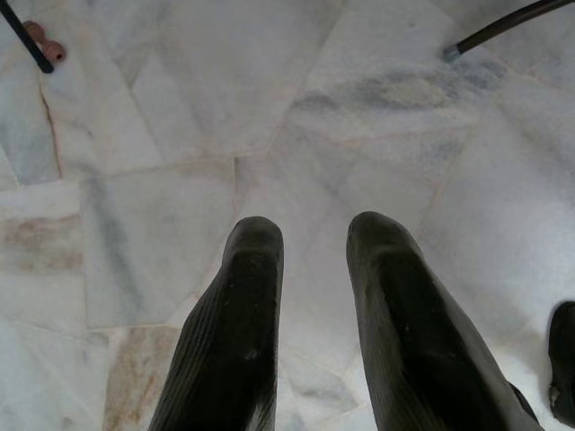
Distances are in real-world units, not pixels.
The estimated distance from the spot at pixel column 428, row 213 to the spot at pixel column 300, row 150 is 253mm.
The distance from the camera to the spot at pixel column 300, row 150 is 678mm.
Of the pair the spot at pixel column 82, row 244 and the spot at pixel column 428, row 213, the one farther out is the spot at pixel column 82, row 244.
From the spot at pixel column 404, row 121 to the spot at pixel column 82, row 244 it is 681mm.
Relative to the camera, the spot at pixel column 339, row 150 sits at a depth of 667mm.
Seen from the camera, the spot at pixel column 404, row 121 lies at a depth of 653mm.
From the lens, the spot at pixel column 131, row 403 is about 706mm away.
